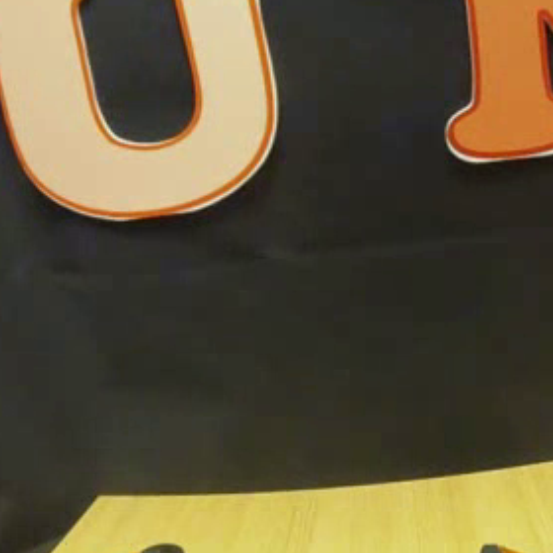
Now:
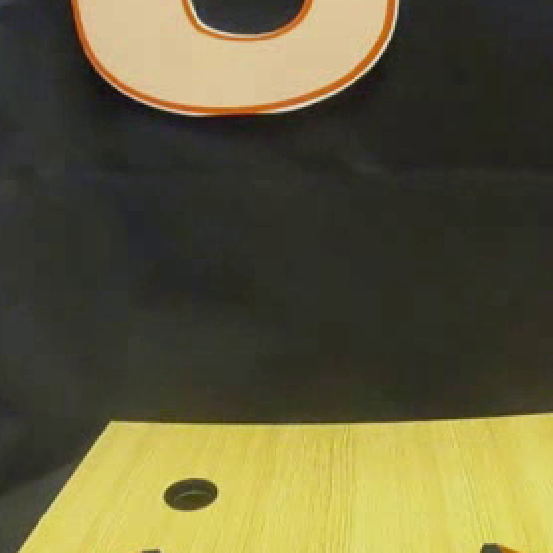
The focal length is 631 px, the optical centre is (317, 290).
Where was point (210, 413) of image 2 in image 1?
[183, 486]
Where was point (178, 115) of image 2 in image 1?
[109, 221]
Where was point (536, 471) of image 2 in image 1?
[487, 524]
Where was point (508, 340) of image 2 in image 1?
[445, 401]
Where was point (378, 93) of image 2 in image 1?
[276, 183]
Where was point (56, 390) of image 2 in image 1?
[40, 468]
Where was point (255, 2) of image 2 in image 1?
[156, 111]
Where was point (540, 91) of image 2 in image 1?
[429, 160]
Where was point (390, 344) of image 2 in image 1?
[330, 413]
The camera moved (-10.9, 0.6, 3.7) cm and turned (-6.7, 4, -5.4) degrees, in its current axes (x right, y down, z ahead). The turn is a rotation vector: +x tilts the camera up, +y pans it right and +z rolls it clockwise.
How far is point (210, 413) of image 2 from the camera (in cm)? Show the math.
Match in image 1: (183, 486)
Lens distortion: too large to triangulate
Depth ≈ 65.1 cm
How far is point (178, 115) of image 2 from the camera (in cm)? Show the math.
Match in image 1: (109, 221)
Lens distortion: too large to triangulate
Depth ≈ 51.4 cm
